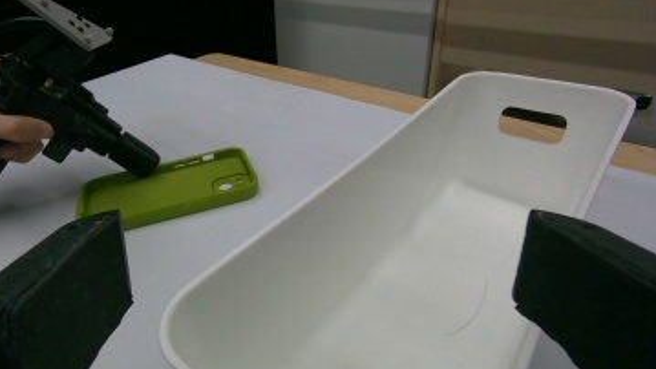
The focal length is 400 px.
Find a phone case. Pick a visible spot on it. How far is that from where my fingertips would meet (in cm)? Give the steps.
Where the fingertips would meet: at (315, 220), depth ≈ 11.2 cm
Phone case: at (200, 183), depth ≈ 36.1 cm
Forward = object depth - fingertip depth = 36.1 - 11.2 = 24.9 cm
Right of the fingertips ≈ -8.5 cm
Down from the fingertips ≈ -1.8 cm
Distance = √(forward² + right² + down²) = √(24.9² + (-8.5)² + (-1.8)²) = 26.4 cm
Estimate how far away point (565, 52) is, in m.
1.18
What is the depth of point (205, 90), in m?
0.56
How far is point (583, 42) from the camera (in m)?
1.14
